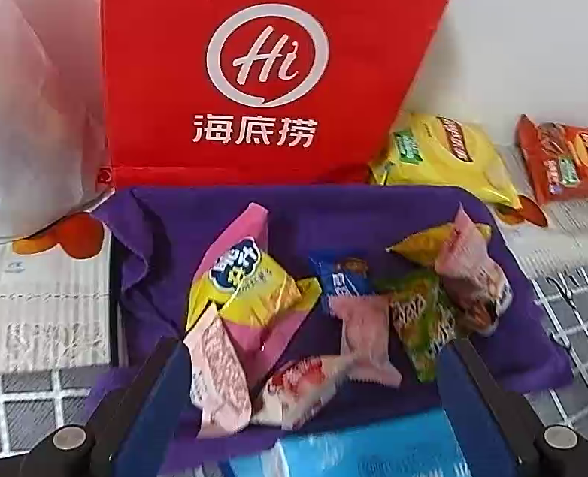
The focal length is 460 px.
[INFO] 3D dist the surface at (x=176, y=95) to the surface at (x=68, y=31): 135 mm
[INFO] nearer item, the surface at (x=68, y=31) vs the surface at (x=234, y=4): the surface at (x=234, y=4)
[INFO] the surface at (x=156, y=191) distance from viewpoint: 359 mm
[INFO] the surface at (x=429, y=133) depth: 470 mm
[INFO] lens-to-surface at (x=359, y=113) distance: 351 mm
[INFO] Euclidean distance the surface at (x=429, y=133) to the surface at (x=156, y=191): 288 mm
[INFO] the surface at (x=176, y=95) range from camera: 310 mm
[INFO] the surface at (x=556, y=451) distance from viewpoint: 67 mm
